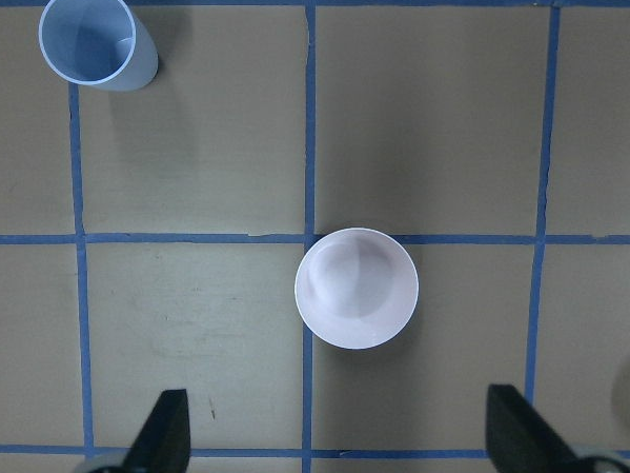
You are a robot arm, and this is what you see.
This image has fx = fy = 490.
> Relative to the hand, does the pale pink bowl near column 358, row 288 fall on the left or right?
Right
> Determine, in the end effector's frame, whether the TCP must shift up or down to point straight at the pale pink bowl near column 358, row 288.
Down
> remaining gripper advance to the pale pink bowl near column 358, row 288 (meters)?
0.348 m
